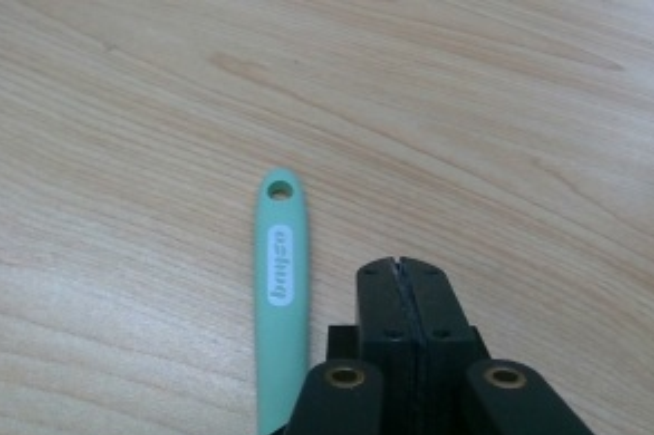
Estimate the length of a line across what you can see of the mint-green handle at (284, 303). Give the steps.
Physical size ≈ 1.4 cm
Opposite edges: (255, 303), (309, 303)
Apparent size = 309 − 255 = 54 px
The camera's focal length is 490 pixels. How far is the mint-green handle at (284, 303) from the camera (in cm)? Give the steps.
Depth = focal length × physical size ÷ apparent size = 490 × 1.4 ÷ 54 = 12.7 cm
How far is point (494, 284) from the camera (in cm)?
14.3
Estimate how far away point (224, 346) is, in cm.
12.9
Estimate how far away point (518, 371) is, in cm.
7.3
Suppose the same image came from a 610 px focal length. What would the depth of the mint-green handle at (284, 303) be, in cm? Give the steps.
Depth = focal length × physical size ÷ apparent size = 610 × 1.4 ÷ 54 = 15.8 cm
